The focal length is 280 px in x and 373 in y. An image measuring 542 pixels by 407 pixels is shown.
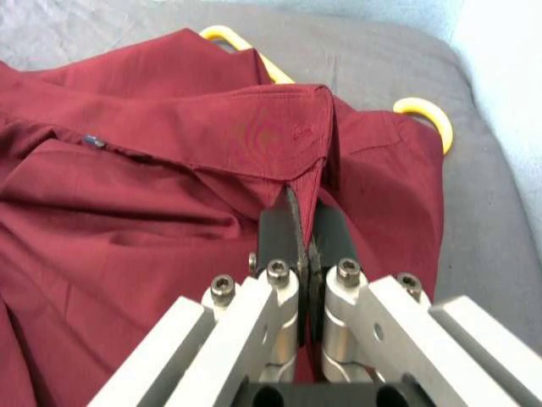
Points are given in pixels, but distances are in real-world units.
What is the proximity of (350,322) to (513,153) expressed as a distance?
258 millimetres

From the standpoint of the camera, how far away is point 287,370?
0.311 feet

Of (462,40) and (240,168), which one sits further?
(462,40)

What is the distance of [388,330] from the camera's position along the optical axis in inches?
2.78

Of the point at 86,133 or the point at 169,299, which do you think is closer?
the point at 169,299

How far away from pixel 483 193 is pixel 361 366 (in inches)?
8.15

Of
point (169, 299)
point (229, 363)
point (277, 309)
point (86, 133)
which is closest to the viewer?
point (229, 363)

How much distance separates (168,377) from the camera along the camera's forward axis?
6.4 cm

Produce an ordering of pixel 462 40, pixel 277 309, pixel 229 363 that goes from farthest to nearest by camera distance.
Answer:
pixel 462 40 > pixel 277 309 > pixel 229 363

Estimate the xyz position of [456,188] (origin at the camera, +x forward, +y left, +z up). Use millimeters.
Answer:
(233, -162, 11)

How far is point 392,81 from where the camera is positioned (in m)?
0.309

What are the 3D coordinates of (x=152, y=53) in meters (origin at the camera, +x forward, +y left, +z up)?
(0.238, 0.100, 0.099)

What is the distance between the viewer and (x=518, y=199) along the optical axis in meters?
0.224

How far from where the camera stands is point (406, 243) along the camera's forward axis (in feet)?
0.544

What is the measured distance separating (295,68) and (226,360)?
30.2 cm

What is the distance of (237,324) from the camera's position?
70 mm

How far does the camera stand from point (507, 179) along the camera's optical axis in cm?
23.4

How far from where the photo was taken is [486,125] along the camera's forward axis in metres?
0.272

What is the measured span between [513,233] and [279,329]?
8.81 inches

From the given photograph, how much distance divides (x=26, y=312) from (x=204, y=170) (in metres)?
0.132

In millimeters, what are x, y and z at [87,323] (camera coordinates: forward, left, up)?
(165, 109, -53)

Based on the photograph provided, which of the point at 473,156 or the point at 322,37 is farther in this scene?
the point at 322,37

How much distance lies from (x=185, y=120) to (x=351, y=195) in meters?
0.117
